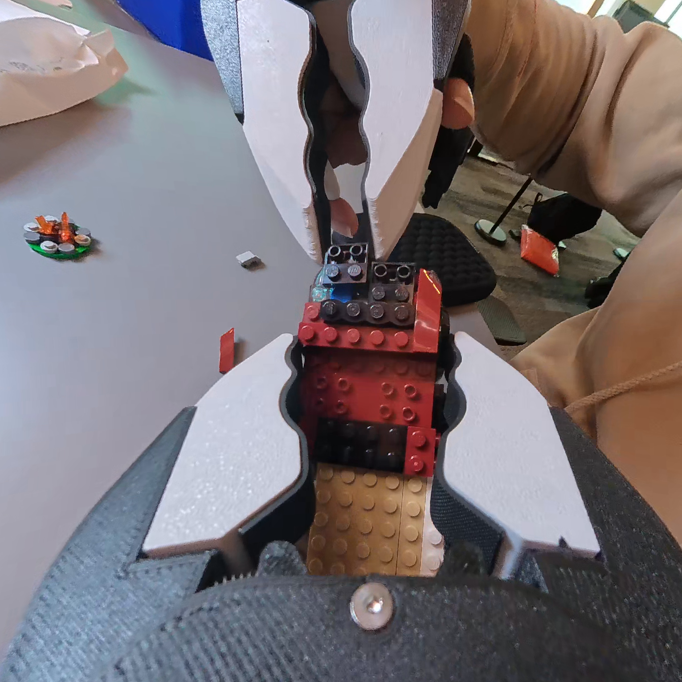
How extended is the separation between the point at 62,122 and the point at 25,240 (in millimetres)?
152

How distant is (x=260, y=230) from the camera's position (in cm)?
33.0

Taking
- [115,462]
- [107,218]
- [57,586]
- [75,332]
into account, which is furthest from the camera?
[107,218]

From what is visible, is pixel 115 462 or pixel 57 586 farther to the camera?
pixel 115 462

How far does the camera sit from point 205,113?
1.403 ft

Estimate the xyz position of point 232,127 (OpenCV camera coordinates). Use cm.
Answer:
(-11.6, -23.7, 43.0)

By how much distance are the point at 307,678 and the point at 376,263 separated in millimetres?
112

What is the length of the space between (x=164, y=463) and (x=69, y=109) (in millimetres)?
402

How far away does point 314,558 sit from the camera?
0.119m

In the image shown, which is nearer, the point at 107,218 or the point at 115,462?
the point at 115,462

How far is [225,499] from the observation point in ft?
0.227

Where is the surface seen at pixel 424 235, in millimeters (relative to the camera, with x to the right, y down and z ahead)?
(94, -111, 384)

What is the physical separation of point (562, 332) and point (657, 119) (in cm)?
18.6

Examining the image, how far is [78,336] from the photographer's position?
0.709ft

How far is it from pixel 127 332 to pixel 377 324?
0.575ft

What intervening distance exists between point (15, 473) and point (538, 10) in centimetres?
41.6

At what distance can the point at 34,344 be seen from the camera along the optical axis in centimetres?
20.6

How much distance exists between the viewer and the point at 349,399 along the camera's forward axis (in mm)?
127

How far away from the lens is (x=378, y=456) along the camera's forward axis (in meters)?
0.124

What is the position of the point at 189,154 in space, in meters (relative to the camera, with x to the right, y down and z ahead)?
(-0.139, -0.175, 0.367)

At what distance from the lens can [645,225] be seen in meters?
0.313

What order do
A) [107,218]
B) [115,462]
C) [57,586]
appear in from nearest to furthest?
[57,586] → [115,462] → [107,218]

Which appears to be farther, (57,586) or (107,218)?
(107,218)
